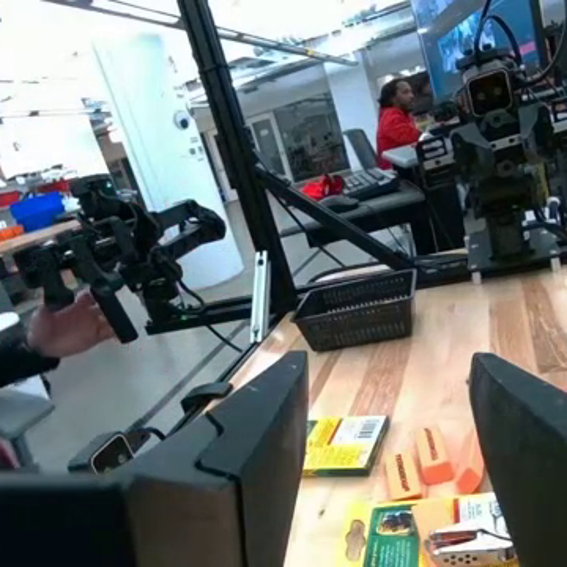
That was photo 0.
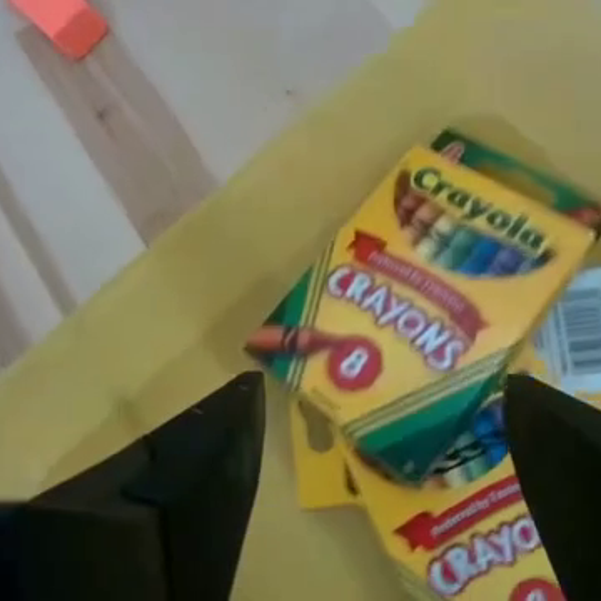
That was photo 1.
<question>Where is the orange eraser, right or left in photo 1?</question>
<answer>left</answer>
